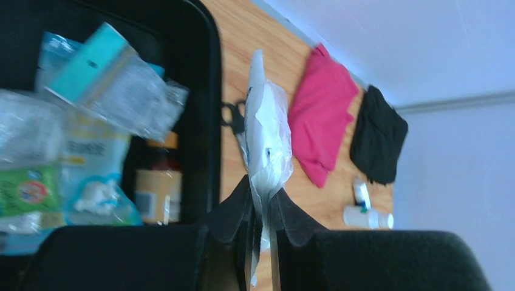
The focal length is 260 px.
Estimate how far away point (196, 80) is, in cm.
26.2
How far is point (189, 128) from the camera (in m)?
0.267
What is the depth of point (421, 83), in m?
0.720
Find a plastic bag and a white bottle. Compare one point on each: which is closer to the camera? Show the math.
Plastic bag: pixel (267, 127), depth ≈ 11.5 cm
White bottle: pixel (362, 217), depth ≈ 56.9 cm
Compare the depths: 11.5 < 56.9
Closer: plastic bag
